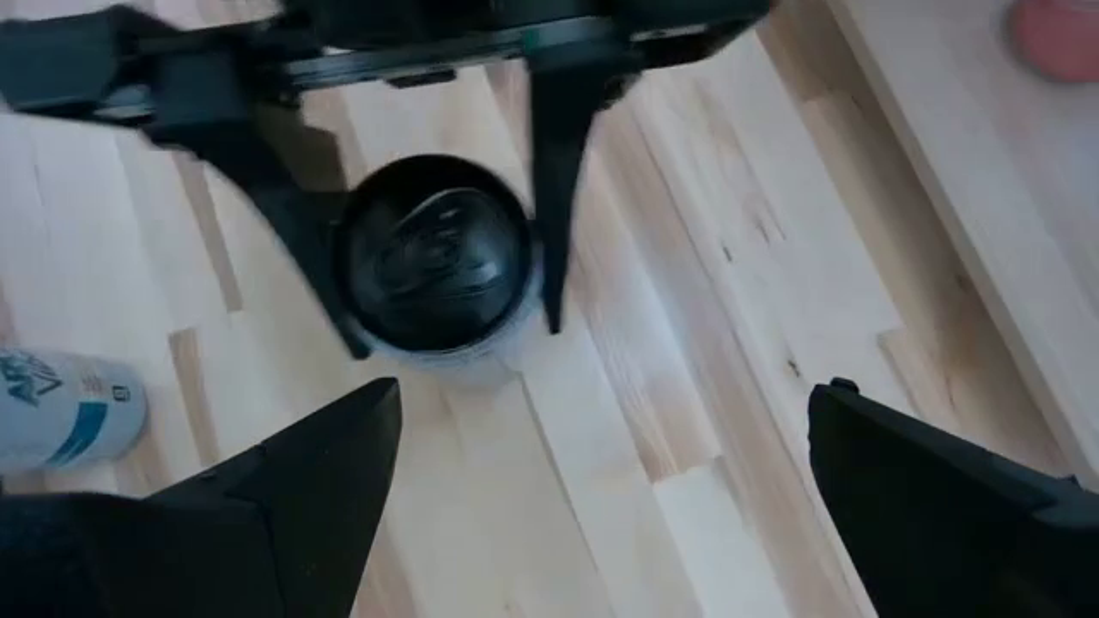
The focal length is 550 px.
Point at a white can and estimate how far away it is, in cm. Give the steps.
Position in the image: (74, 409)
Edge pixels: (73, 356), (73, 466)
Apparent span = 466 - 356 = 110 px
Physical span: about 5.3 cm
Distance = focal length * physical span / apparent span = 550 * 5.3 / 110 = 26.5 cm
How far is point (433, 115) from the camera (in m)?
0.34
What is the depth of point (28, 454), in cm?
23.8
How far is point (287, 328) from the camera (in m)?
0.31
